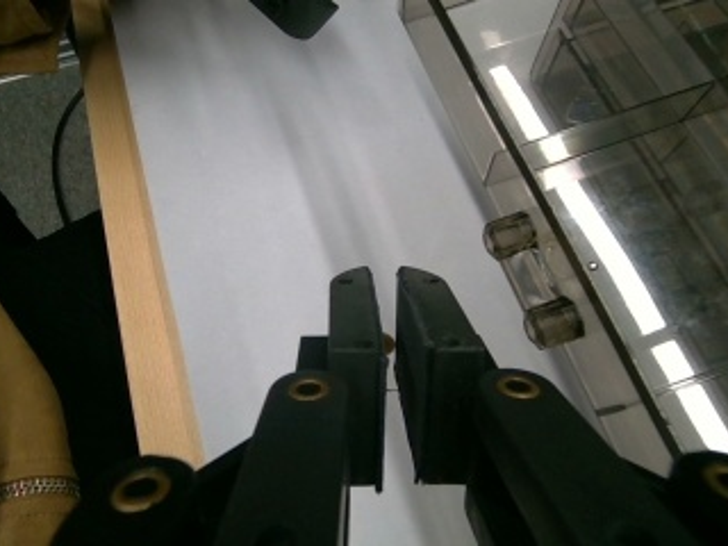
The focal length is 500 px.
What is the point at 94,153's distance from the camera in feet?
0.863

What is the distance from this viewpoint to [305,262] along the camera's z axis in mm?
217

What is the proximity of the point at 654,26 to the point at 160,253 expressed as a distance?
0.695 feet

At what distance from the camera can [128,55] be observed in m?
0.261

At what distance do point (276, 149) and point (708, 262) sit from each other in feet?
0.603

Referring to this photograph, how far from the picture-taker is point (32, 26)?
0.784 feet

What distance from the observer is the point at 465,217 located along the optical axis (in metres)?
0.226

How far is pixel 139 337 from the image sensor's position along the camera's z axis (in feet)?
0.737

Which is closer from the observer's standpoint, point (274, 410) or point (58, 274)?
point (274, 410)

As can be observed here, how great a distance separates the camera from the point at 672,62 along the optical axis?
0.559 ft

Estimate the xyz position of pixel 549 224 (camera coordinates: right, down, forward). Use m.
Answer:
(0.044, -0.012, 0.119)

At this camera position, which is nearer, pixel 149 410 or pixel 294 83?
pixel 149 410

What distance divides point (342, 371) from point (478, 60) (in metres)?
0.229

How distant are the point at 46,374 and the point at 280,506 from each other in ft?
0.816

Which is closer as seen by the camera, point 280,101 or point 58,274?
point 280,101

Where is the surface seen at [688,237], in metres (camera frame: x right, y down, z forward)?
(0.117, -0.013, 0.183)

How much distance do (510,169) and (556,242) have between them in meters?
0.024

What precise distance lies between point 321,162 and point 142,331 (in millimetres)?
116

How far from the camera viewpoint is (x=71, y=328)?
0.284m

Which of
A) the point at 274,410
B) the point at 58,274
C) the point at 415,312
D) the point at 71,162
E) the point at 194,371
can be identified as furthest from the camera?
the point at 71,162

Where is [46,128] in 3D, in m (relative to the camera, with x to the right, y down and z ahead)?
(-0.700, -0.319, 1.052)

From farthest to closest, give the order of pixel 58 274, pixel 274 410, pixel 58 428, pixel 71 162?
pixel 71 162
pixel 58 274
pixel 58 428
pixel 274 410

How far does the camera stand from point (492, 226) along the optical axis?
129 millimetres
